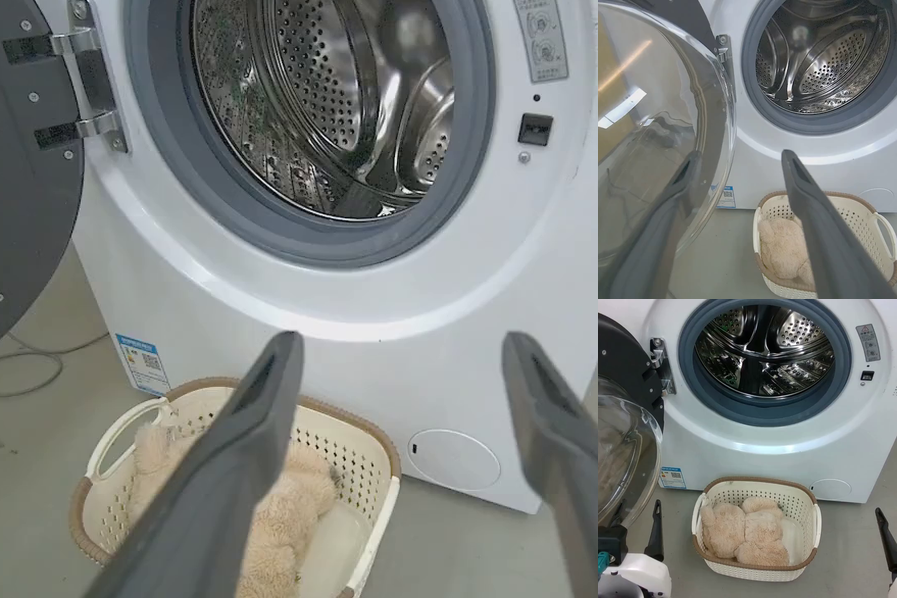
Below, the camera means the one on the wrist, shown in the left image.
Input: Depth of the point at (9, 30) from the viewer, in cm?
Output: 45.1 centimetres.
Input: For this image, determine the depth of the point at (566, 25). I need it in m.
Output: 0.309 metres.
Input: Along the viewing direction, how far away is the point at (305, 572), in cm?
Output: 54.2 centimetres.
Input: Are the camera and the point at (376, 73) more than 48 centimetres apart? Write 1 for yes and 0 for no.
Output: 1
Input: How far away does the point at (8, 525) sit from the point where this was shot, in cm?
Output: 67.9 centimetres.
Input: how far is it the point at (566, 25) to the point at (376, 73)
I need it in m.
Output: 0.478 metres.
